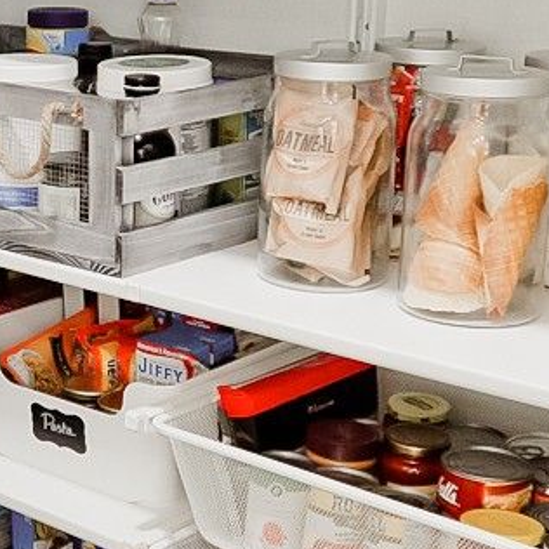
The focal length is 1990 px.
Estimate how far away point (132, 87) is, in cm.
178.2
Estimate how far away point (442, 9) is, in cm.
184.3
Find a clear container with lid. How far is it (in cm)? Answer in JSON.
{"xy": [476, 193], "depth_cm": 159.7}
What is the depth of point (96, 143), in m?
1.79
